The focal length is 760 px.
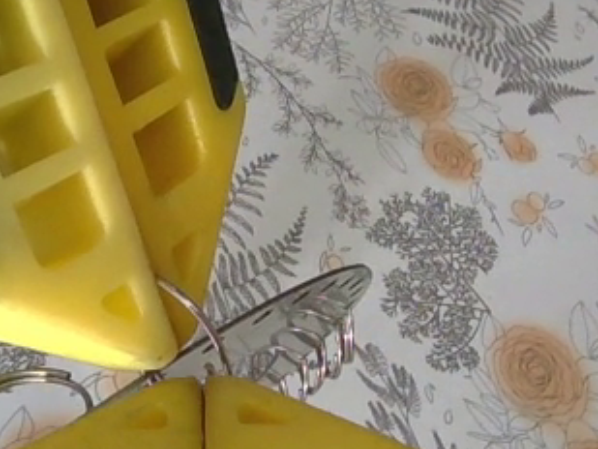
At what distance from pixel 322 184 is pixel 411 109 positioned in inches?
2.82

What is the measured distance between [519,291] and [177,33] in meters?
0.28

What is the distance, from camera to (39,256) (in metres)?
0.09

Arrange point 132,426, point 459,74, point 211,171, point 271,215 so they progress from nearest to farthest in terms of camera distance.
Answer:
point 132,426
point 211,171
point 271,215
point 459,74

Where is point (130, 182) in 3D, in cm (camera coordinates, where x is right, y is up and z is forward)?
(-2.2, 0.5, 9.5)

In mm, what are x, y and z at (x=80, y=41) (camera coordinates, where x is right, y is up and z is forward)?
(-26, 22, 86)

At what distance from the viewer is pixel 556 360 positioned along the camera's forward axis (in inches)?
13.13

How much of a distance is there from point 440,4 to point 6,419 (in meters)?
0.32

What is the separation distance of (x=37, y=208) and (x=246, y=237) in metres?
0.23

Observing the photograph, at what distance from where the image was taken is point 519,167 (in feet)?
1.26

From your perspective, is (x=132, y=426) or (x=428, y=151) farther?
(x=428, y=151)

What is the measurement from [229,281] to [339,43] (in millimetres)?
153

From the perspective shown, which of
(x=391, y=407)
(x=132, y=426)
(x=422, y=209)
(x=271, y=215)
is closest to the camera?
(x=132, y=426)

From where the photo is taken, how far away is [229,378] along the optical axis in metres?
0.09

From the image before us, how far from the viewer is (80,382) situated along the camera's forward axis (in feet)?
0.88

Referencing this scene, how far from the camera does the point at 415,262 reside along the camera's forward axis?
1.106 feet

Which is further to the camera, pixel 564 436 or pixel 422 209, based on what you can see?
pixel 422 209

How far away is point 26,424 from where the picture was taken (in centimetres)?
25.6

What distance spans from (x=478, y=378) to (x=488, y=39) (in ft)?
0.65

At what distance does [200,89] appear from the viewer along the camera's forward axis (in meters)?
0.10

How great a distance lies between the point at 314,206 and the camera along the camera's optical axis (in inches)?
13.24

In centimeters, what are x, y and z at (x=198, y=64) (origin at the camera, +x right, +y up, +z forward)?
(-1.4, 2.2, 10.1)

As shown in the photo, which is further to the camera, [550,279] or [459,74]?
[459,74]
